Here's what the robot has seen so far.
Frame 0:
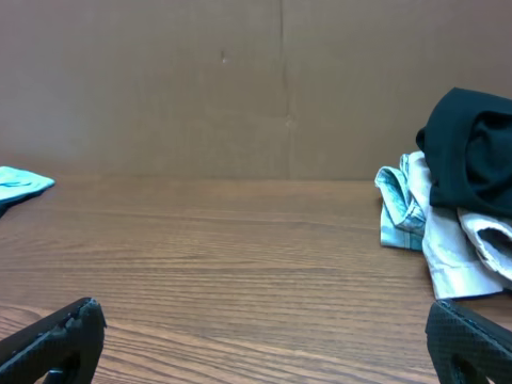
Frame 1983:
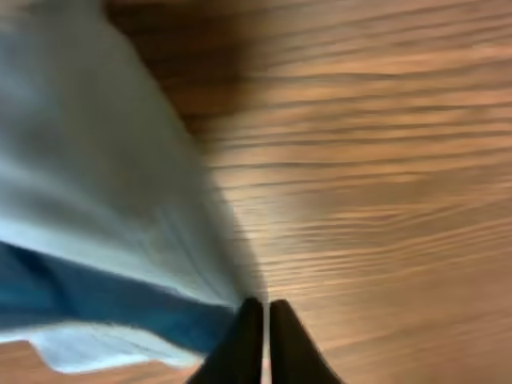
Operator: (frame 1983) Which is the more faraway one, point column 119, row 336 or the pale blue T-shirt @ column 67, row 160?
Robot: point column 119, row 336
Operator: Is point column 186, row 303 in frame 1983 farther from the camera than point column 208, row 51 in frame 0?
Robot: no
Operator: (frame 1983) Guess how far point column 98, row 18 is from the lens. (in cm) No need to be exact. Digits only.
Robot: 11
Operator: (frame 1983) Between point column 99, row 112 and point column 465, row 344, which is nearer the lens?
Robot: point column 99, row 112
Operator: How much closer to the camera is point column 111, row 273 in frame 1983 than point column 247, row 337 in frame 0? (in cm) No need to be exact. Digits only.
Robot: 17
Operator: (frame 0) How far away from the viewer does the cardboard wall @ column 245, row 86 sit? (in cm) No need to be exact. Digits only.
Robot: 58
